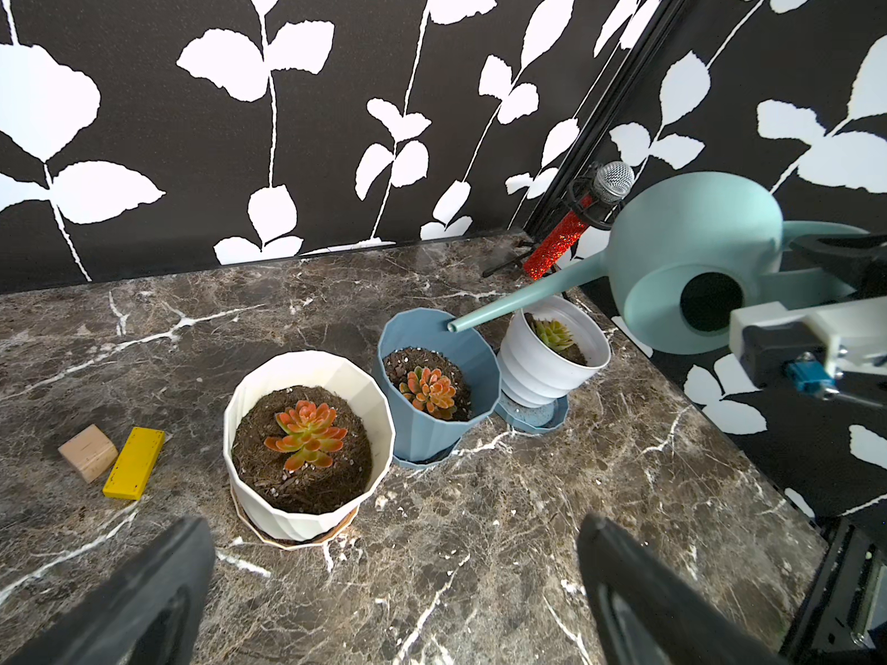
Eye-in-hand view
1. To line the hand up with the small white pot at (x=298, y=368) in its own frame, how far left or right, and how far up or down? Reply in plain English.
It's 3.6 inches left and 4.3 inches down in the gripper's frame.
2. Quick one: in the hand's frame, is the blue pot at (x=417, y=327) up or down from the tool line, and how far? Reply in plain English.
The up/down move of the end effector in its own frame that lines it up with the blue pot at (x=417, y=327) is 4.6 inches down.
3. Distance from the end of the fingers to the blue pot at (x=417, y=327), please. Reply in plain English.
Approximately 13.8 inches.
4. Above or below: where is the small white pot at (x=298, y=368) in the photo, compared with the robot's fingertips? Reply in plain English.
The small white pot at (x=298, y=368) appears above the robot's fingertips in the photo.
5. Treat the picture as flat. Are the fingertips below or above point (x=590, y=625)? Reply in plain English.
In the picture, the fingertips are above point (x=590, y=625).
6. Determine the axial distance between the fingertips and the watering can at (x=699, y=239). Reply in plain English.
9.1 inches in the pointing direction.
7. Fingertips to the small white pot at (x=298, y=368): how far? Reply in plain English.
Looks like 10.8 inches.
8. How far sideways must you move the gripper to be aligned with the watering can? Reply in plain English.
About 9.6 inches right.
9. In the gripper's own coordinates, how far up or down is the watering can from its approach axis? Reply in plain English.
0.3 inches up.
